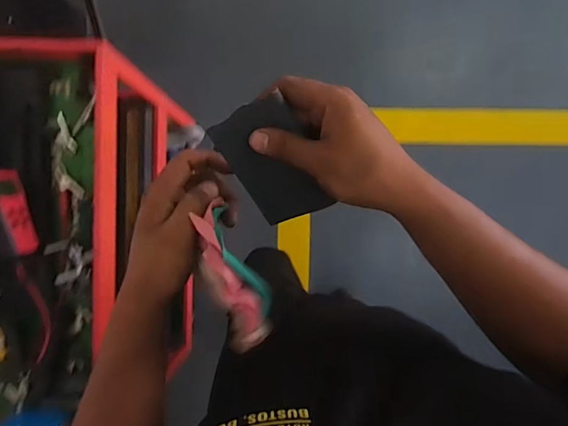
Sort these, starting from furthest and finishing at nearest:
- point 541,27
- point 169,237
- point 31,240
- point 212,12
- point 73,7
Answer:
point 541,27 > point 212,12 > point 73,7 > point 31,240 > point 169,237

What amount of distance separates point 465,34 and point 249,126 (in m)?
1.856

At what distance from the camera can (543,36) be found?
1.959m

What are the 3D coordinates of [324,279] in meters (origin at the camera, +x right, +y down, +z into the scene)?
(0.133, 0.217, 1.516)

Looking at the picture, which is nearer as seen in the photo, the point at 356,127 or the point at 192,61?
the point at 356,127

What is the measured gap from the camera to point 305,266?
1520 mm

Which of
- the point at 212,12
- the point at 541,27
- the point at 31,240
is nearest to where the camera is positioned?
the point at 31,240

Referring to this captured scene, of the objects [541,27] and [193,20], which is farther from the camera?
[541,27]

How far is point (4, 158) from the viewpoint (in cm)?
80.1

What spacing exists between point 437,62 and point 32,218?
1740mm

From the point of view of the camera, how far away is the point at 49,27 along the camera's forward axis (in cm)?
145.7

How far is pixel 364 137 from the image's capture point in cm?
33.8

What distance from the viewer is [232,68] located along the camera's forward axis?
1.760 m

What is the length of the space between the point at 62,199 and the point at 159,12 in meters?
1.040

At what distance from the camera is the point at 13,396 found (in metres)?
0.794

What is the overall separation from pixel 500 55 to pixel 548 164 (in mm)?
527

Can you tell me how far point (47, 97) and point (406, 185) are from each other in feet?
2.319

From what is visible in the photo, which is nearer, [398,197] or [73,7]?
[398,197]

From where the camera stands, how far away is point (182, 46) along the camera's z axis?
1.687 metres

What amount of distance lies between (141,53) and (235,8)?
36.1 cm

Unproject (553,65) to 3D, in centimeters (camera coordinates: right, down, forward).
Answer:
(116.1, -63.4, 198.7)

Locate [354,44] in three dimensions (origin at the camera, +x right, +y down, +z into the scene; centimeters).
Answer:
(30.7, -72.4, 202.5)

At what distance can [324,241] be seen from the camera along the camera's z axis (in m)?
1.505
